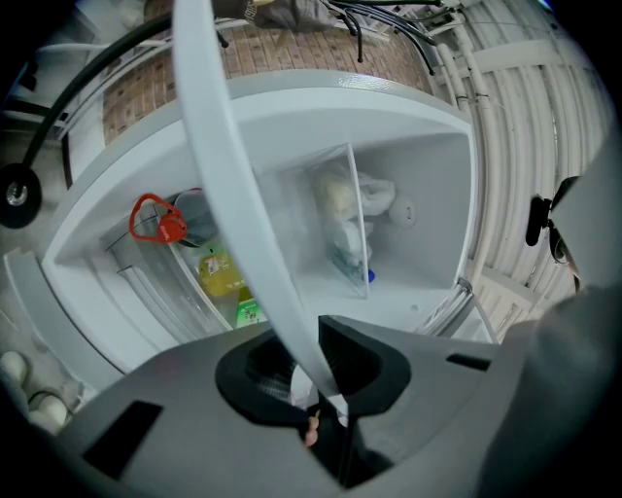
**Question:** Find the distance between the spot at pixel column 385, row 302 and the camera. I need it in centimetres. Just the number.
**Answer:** 38.0

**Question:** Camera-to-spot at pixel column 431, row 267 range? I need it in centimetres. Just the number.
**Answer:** 38.1

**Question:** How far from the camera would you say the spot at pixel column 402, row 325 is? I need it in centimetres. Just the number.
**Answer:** 29.9

